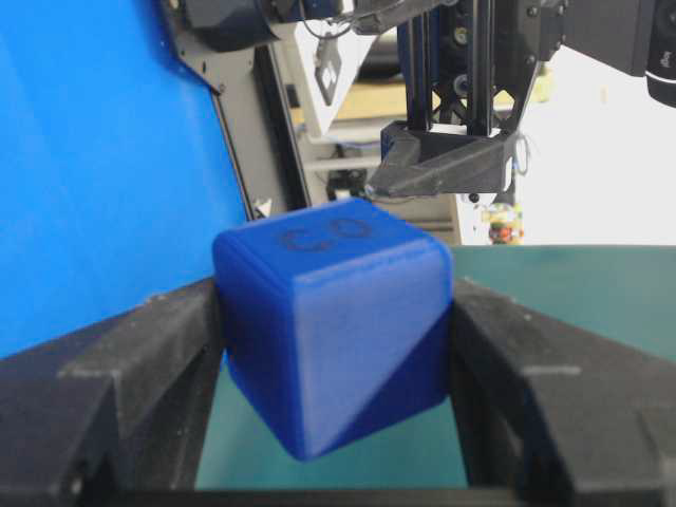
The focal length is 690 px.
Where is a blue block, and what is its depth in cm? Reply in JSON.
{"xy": [334, 289], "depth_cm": 13.1}
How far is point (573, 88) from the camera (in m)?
3.131
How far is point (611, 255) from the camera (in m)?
0.844
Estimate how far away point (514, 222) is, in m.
3.112
